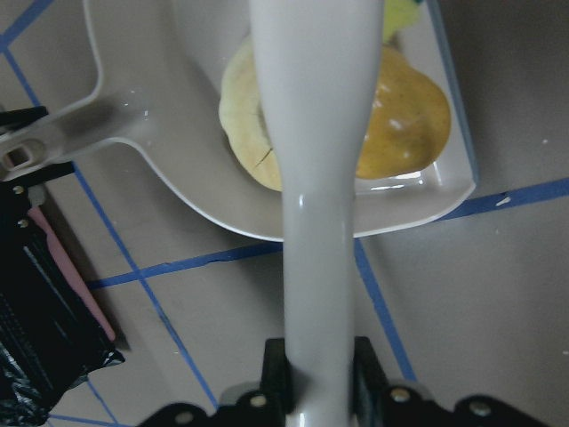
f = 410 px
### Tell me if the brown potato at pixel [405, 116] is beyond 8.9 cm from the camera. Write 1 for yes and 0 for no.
1

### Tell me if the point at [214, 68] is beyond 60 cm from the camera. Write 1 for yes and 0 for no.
0

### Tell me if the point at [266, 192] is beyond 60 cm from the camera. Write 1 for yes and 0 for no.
0

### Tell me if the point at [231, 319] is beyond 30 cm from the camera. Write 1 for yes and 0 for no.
1

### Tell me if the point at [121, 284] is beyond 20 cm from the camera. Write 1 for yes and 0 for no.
1

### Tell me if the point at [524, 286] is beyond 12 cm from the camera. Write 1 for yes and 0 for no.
1

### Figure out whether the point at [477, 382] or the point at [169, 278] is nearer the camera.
Looks like the point at [477, 382].

